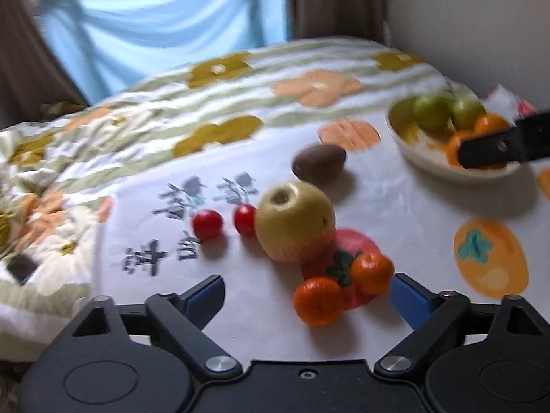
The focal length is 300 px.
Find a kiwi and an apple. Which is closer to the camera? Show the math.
Kiwi: pixel (320, 162), depth ≈ 32.4 cm
Apple: pixel (295, 226), depth ≈ 23.8 cm
Comparison: 23.8 < 32.4
Answer: apple
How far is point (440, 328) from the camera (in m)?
0.08
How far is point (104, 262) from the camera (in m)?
0.28
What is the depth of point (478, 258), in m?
0.26
